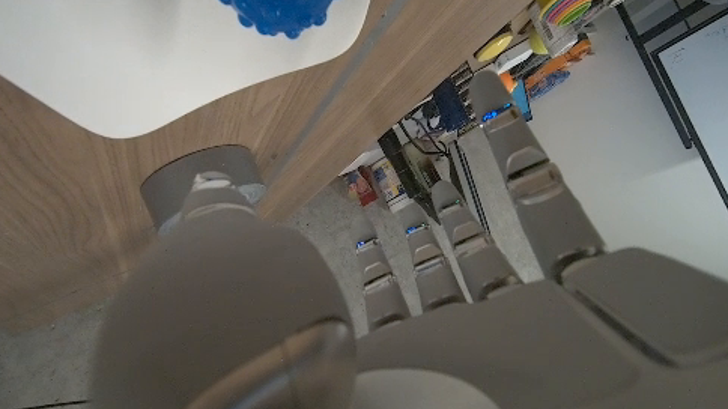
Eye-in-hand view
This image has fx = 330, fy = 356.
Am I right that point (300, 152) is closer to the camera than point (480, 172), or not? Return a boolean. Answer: True
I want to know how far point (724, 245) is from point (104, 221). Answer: Best guess: 253 cm.
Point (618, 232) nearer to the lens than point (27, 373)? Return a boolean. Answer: False
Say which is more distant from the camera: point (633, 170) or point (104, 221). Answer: The more distant is point (633, 170).
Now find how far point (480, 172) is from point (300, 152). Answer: That's roughly 158 cm.
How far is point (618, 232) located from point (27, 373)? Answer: Close to 265 cm.
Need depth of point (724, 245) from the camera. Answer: About 172 cm from the camera.
